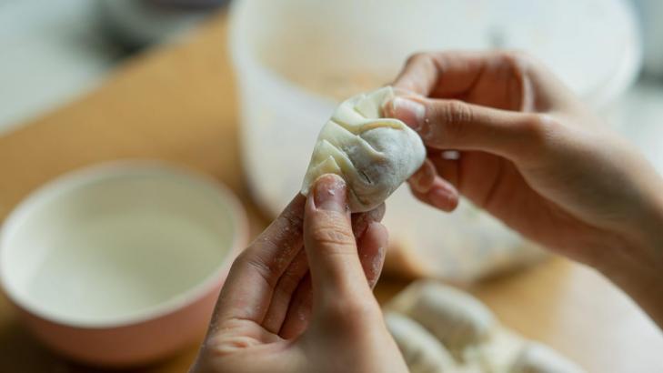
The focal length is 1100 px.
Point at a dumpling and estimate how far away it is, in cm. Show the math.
Pixel: (366, 150)
Edges: (348, 203), (393, 90)
Apparent size = √((393 - 348)² + (203 - 90)²) = 122 px
True size ≈ 5.0 cm
Depth = focal length · true size / apparent size = 1100 · 5.0 / 122 = 45.1 cm
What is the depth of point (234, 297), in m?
0.419
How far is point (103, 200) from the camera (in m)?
0.676
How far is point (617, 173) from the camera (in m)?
0.494
